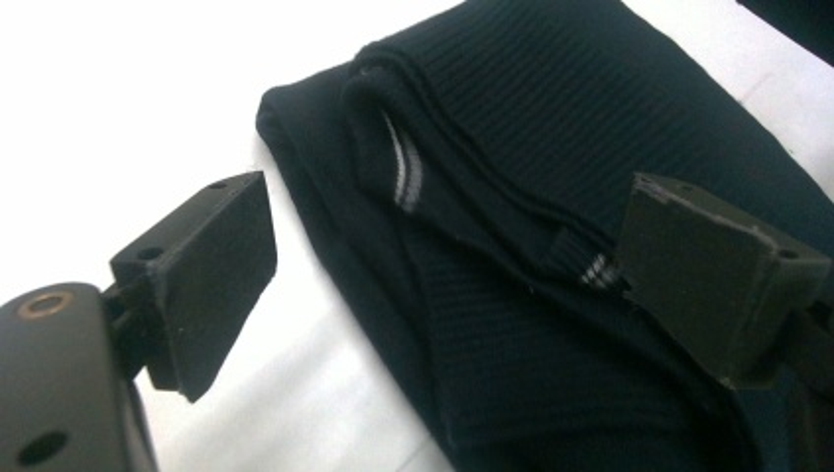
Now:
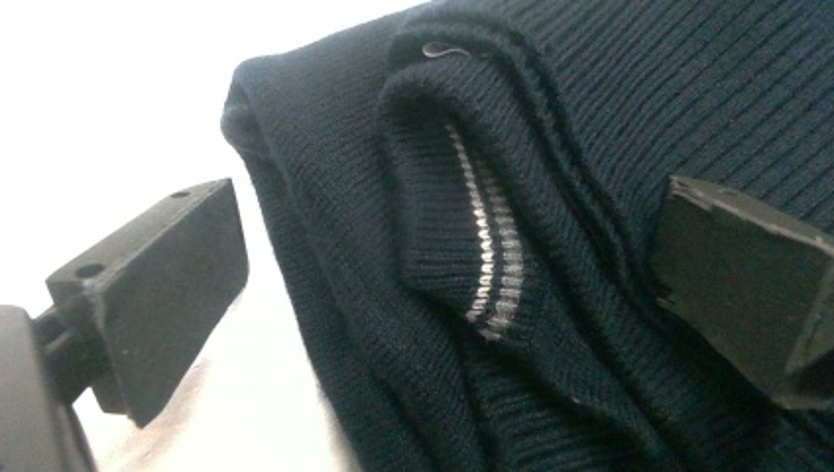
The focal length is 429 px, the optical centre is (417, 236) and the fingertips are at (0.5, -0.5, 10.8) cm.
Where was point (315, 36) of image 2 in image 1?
[308, 72]
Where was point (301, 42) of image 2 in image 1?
[302, 76]
